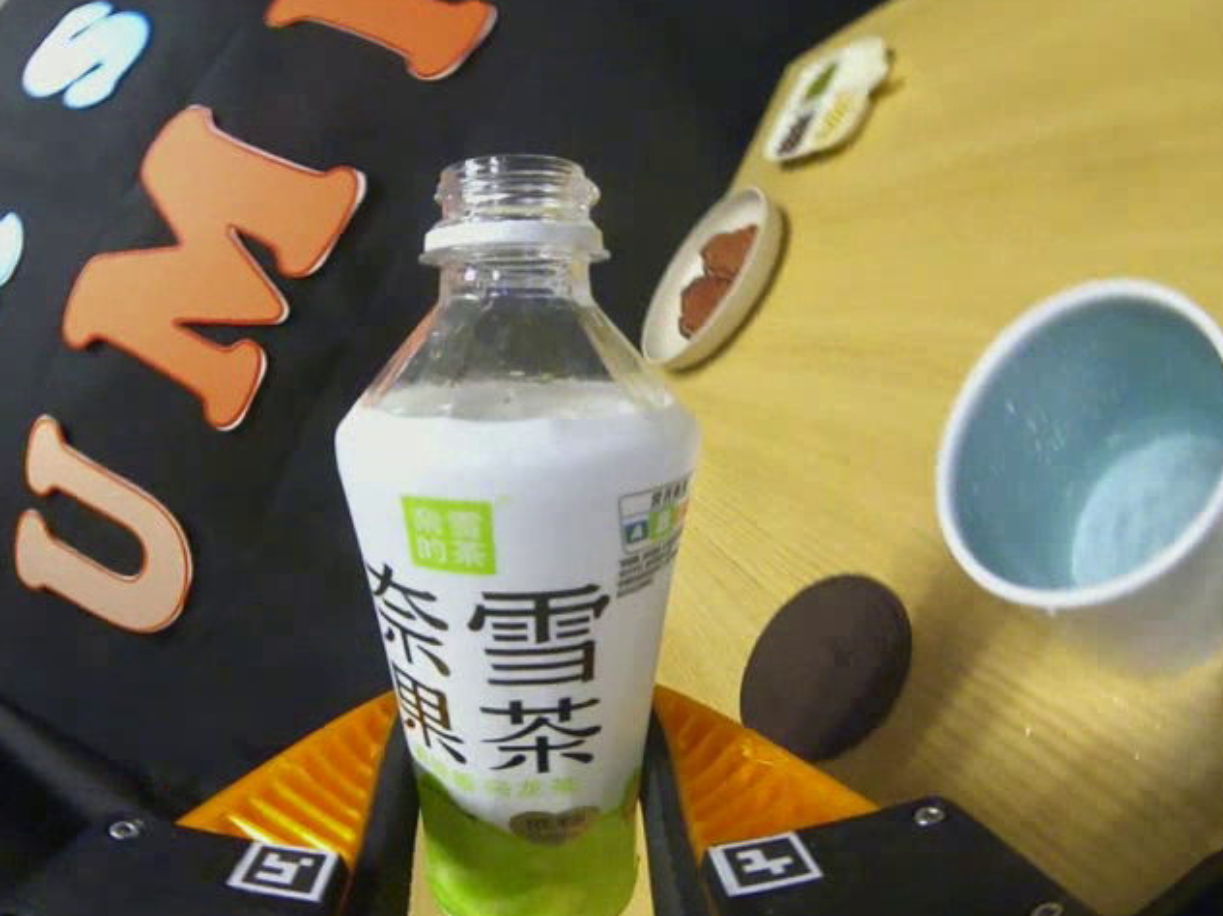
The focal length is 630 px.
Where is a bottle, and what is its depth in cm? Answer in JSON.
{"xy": [514, 435], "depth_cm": 7.7}
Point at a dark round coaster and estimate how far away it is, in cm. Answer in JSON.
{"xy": [831, 658], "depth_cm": 20.0}
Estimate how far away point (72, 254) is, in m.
0.616
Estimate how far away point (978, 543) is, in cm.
9.7
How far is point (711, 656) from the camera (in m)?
0.273
